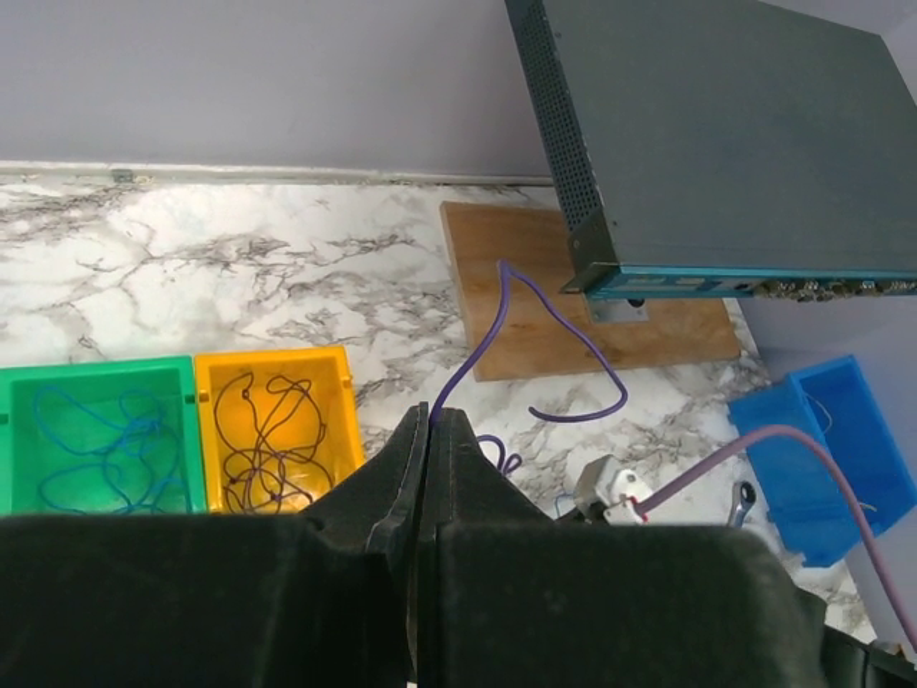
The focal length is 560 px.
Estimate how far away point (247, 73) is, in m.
0.48
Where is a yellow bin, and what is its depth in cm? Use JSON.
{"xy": [275, 409], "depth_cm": 50.9}
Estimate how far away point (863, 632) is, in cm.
75.0
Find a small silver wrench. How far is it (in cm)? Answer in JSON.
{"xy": [742, 490], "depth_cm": 73.2}
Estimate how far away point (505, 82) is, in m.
0.58
